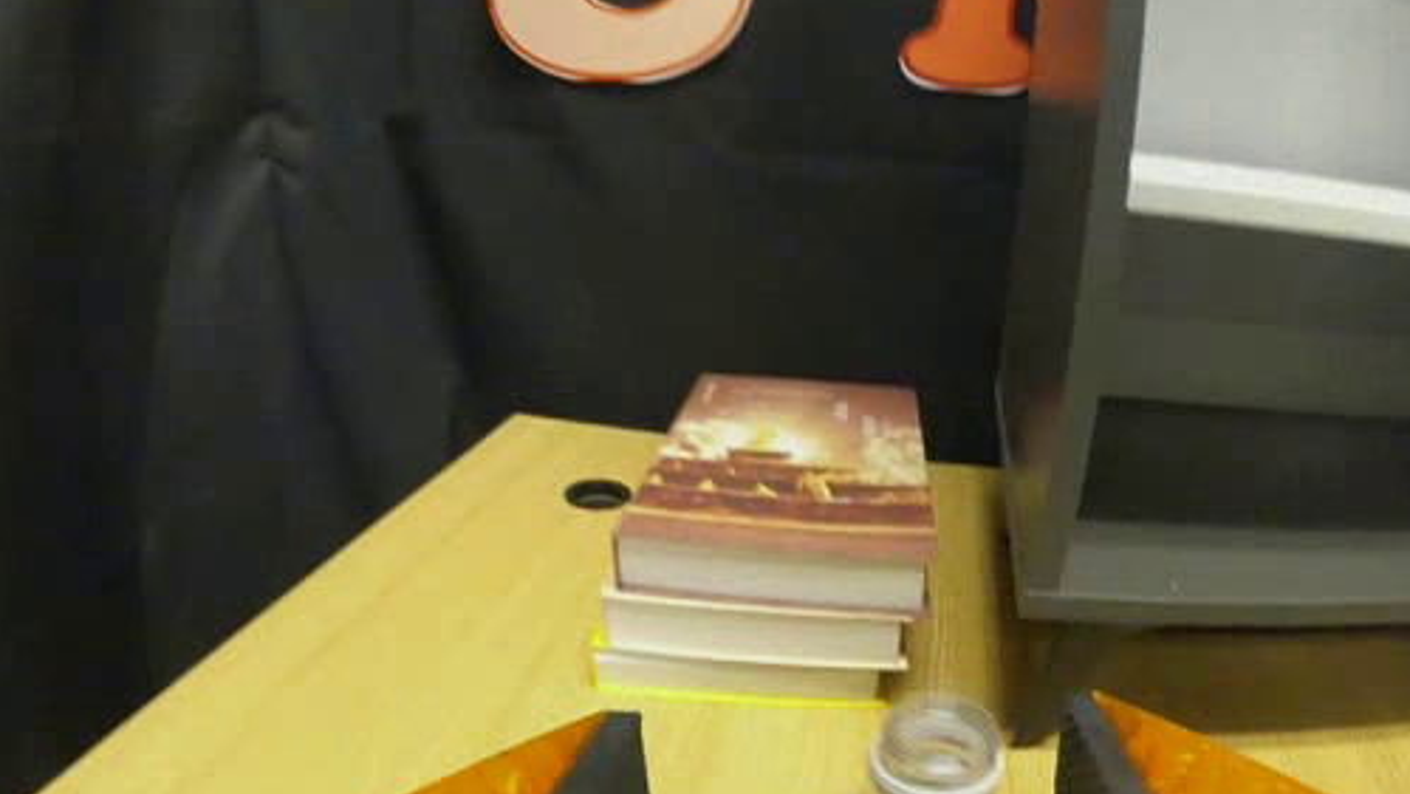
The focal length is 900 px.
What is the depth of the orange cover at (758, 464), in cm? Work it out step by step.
Actual size ≈ 17.7 cm
Opposite edges: (655, 457), (929, 478)
Size in pixels = sqrt((929 - 655)^2 + (478 - 457)^2) = 275 px
Depth = focal length * actual size / size in pixels = 900 * 17.7 / 275 = 57.9 cm
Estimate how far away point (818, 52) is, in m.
0.821
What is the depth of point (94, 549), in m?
0.601
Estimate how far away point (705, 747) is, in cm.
46.1
